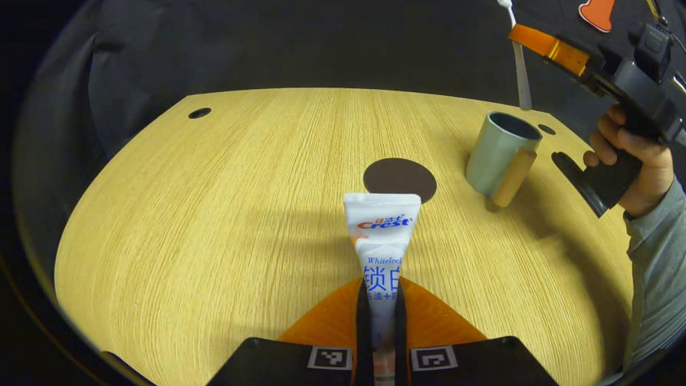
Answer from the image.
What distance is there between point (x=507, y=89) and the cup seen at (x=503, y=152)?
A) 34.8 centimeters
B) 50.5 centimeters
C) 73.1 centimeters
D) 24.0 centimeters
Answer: B
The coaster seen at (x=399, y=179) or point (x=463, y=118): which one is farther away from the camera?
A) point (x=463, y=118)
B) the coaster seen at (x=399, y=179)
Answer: A
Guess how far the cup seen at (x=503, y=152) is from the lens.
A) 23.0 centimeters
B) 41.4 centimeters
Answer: A
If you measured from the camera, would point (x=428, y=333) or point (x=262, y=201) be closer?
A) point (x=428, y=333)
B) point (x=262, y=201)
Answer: A
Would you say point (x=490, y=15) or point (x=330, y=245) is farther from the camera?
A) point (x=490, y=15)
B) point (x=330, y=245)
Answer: A
